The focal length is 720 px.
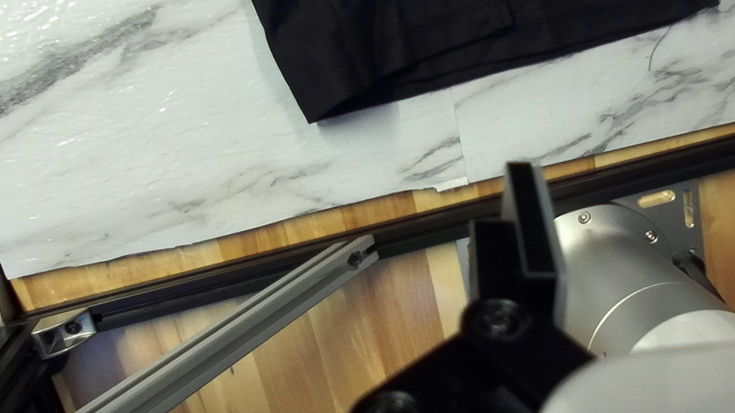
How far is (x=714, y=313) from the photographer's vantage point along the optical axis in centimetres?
35.4

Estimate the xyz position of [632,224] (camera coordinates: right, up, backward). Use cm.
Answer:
(18.7, -1.3, -49.6)

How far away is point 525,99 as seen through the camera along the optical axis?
484mm

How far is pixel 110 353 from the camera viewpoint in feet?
1.705

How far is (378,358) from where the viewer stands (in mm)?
541

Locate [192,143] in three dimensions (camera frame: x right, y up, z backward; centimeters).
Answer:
(-11.1, 4.1, -47.3)

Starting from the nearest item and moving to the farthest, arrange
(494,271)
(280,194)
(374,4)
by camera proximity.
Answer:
(494,271)
(374,4)
(280,194)

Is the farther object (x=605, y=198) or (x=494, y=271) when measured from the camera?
(x=605, y=198)

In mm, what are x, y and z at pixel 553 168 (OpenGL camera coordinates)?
(132, 27, -502)

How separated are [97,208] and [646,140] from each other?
37.5 centimetres

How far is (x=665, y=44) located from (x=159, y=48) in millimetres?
334

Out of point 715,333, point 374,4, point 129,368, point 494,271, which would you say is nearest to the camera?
point 494,271

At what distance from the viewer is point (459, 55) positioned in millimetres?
466

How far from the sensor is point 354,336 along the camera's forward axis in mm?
534

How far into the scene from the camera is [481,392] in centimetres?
10.1

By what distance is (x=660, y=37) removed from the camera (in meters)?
0.479

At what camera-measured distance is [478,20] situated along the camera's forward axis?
18.14 inches

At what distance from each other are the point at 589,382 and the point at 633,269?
0.366m

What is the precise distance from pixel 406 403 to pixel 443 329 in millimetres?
447

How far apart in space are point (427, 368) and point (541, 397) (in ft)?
0.071

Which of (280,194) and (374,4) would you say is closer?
(374,4)

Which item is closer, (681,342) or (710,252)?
(681,342)

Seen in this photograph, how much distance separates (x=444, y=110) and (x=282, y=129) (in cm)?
10.8
